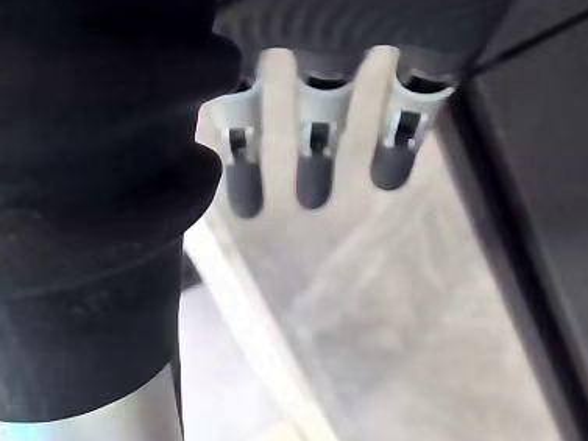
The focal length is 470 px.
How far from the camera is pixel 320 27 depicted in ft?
0.283

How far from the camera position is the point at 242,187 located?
16.4 centimetres

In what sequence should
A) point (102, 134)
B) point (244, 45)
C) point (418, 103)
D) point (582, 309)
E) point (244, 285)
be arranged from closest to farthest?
point (102, 134)
point (244, 45)
point (418, 103)
point (244, 285)
point (582, 309)

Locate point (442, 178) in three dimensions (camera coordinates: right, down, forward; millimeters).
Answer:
(96, -26, 309)

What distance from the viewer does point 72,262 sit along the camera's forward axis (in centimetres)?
5.5

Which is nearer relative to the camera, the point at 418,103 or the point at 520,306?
the point at 418,103

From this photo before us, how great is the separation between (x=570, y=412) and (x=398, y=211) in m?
0.199

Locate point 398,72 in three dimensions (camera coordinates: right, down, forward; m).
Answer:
(0.028, -0.039, 0.129)

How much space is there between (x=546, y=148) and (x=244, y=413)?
60.1cm

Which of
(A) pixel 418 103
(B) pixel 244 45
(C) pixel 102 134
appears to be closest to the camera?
(C) pixel 102 134

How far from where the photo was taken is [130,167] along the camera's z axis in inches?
2.27

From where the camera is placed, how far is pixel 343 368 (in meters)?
0.294

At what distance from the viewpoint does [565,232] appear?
32.9 cm

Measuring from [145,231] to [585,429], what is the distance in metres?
0.390

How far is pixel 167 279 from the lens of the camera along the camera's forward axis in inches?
2.73

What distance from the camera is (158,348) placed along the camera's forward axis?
71mm

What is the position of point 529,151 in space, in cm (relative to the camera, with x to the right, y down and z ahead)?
(15.9, -4.5, 32.3)

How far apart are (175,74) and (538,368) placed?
0.348 meters

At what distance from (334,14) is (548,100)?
0.976ft

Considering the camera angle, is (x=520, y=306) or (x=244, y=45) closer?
(x=244, y=45)

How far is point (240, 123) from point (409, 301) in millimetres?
200

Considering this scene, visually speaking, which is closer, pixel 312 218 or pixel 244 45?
pixel 244 45

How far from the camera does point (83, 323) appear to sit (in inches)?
2.40
